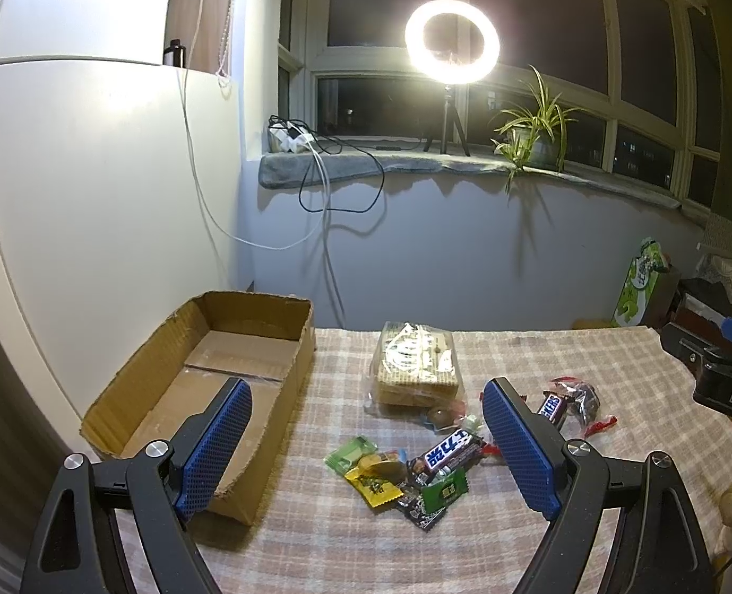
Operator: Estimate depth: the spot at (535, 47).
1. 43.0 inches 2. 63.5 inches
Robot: 1. 43.0 inches
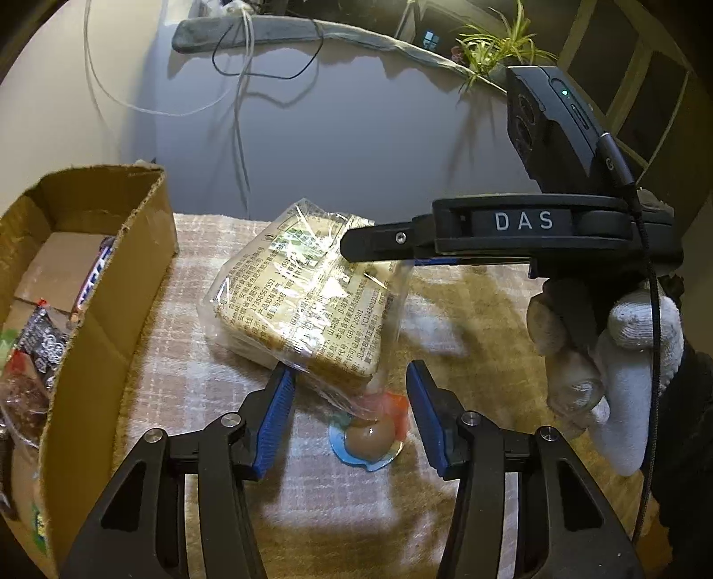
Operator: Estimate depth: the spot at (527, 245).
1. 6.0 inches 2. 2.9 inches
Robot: 2. 2.9 inches
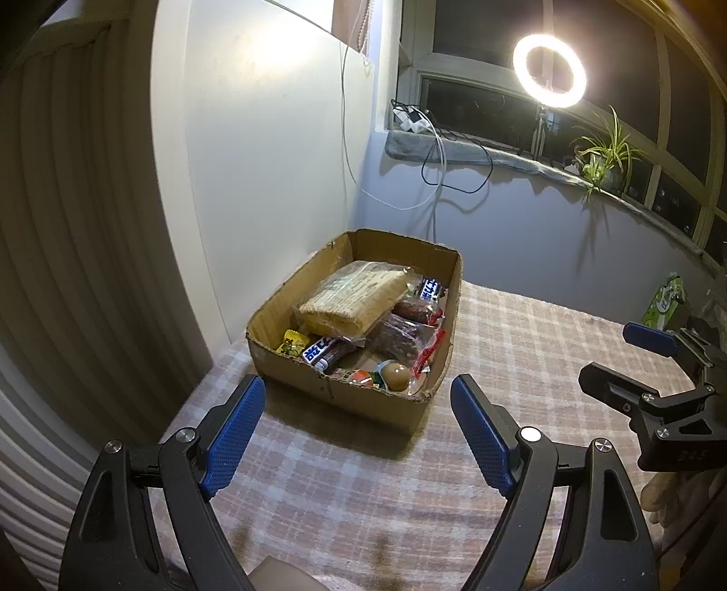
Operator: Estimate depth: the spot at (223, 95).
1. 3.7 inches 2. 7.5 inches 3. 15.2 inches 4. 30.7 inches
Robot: 2. 7.5 inches
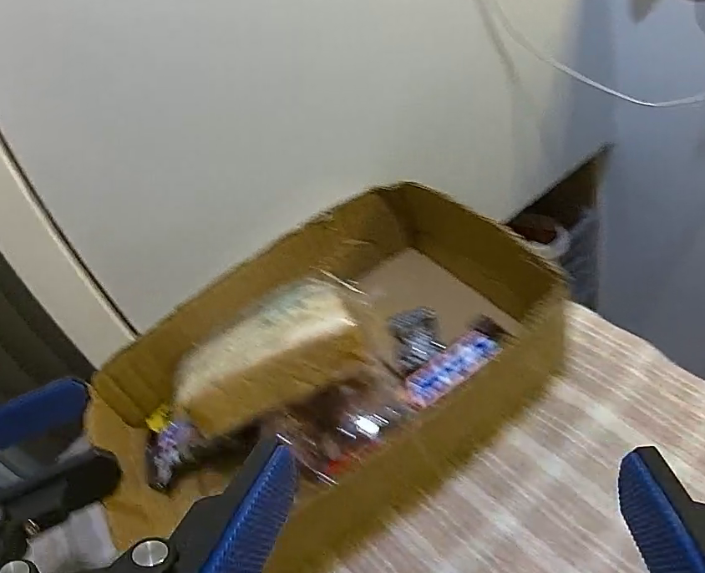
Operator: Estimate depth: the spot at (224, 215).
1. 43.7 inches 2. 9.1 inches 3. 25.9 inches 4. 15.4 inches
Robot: 4. 15.4 inches
